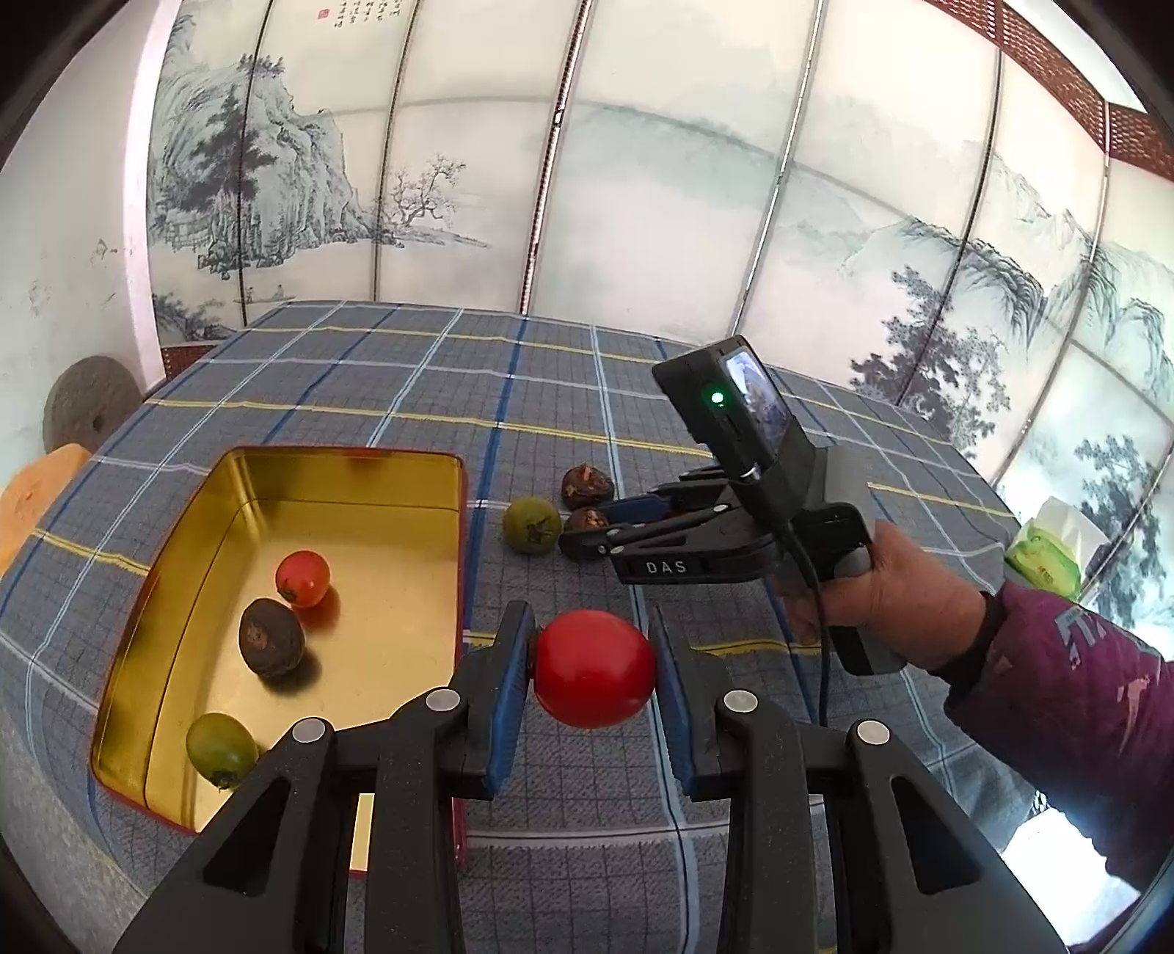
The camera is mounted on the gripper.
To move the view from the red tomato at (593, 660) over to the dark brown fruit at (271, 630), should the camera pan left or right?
Left
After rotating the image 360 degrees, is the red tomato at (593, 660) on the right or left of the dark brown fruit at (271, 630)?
Right
